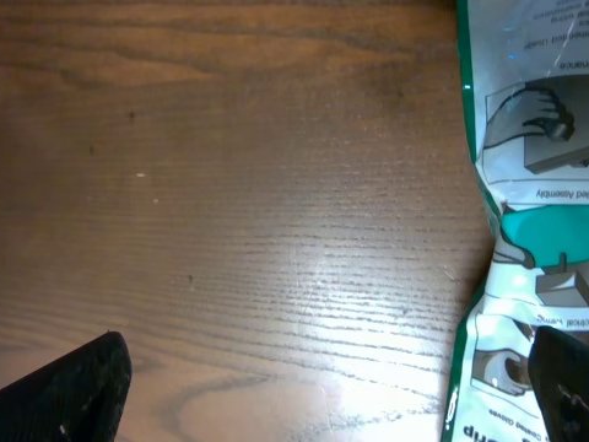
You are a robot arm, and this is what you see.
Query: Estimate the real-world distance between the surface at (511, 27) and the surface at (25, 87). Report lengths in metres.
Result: 0.279
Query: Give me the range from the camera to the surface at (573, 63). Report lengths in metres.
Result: 0.139
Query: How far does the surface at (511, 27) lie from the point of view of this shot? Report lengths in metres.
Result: 0.150
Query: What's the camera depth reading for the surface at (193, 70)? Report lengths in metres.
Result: 0.221
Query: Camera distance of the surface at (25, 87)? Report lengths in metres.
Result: 0.262
